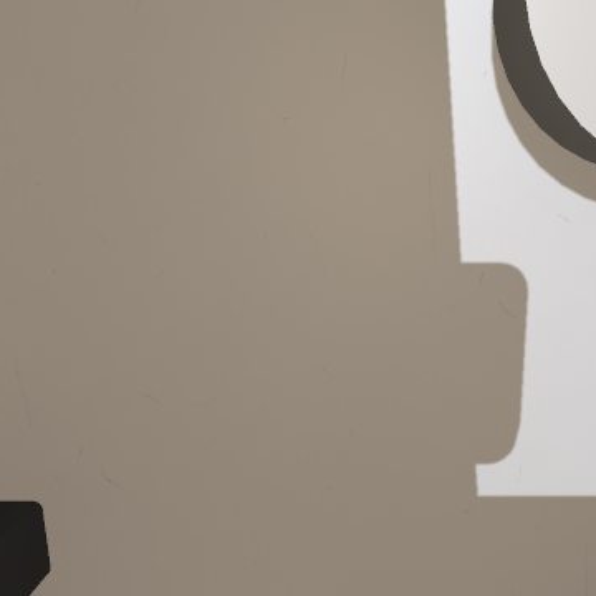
Aligning the TCP with the spot at (530, 590) requires a shift to the right.
From the fingertips, the distance to the spot at (452, 409) comes to 2.3 cm.
Lining up the fingers on the tray at (361, 307) means moving them 0.6 cm left and 3.4 cm up.
The gripper's remaining advance to be level with the tray at (361, 307) is 1.3 cm.
For the jaws to point directly at the spot at (530, 590), the camera frame direction is down.
